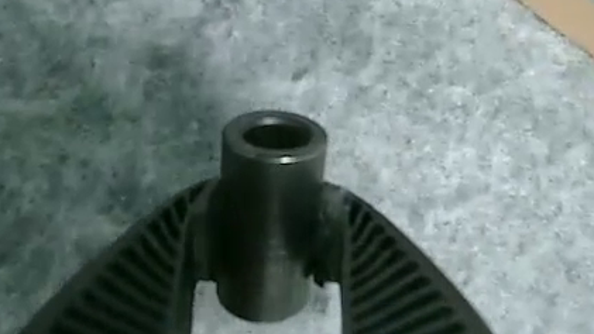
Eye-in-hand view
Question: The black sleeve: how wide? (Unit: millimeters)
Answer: ~21 millimetres

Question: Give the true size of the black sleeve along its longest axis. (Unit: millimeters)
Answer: ~40 millimetres

